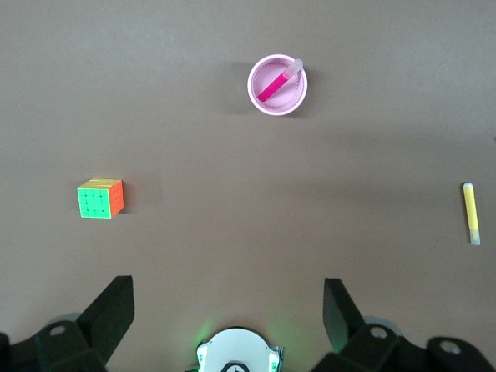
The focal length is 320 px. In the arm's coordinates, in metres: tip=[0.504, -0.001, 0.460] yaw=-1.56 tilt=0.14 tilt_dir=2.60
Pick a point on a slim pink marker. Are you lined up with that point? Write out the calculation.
Slim pink marker: pixel (297, 65)
Spot straight below the gripper: (261, 158)
Offset right in the picture ~ 0.059 m
Offset up in the picture ~ 0.153 m
Picture right, in the arm's axes = (cos(yaw), sin(yaw)) = (cos(-1.56), sin(-1.56)) = (0.011, -1.000)
Picture up, in the arm's axes = (-sin(yaw), cos(yaw)) = (1.000, 0.011)
Move = offset right * picture right + offset up * picture up = 0.059 * (0.011, -1.000) + 0.153 * (1.000, 0.011) = (0.154, -0.057) m
New position = tip + move = (0.504, -0.001) + (0.154, -0.057) = (0.658, -0.058) m
Distance to move = sqrt(0.154**2 + (-0.057)**2) = 0.164 m
Lined up (within 0.02 m)? 0.164 >= 0.02, so no
